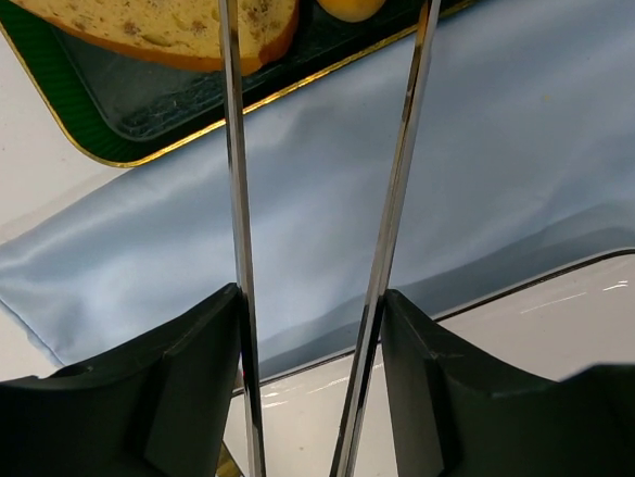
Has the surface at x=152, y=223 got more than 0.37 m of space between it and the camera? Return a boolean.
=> false
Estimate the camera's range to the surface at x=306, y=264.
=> In camera coordinates, the surface at x=306, y=264 has a depth of 23.1 cm.
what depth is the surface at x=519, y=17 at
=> The distance from the camera to the surface at x=519, y=17 is 17.1 cm.
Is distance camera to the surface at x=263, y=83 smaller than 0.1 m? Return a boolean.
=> false
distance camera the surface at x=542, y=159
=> From the lens, the surface at x=542, y=159 is about 19.8 cm away.
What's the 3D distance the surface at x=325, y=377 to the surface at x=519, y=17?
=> The surface at x=325, y=377 and the surface at x=519, y=17 sit about 19.3 cm from each other.
